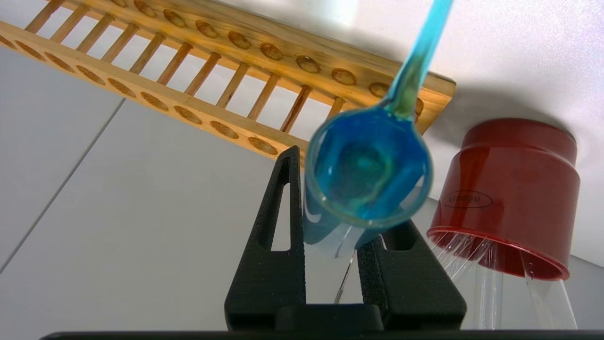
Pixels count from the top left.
Prompt: Camera-to-dark red cup at pixel [507, 198] range, in cm? Just the number.
Response: 18.4

Prompt: Camera-to-pixel [78, 245] range, in cm? Just the number.
Response: 39.1

Prompt: Camera-to-pixel [350, 84] range, in cm? Just the number.
Response: 23.0

Prompt: Camera-to-pixel [85, 141] range, in cm? Just the number.
Response: 43.6

Prompt: Camera-to-pixel [91, 148] range, in cm? Just the number.
Response: 43.3

